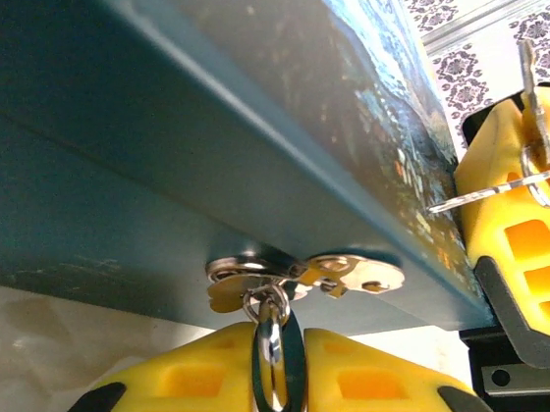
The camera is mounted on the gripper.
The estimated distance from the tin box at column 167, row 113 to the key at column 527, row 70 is 84 mm.
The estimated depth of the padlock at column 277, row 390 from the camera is 69 mm.
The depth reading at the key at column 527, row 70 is 83 mm.
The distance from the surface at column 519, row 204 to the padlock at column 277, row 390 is 67 mm.
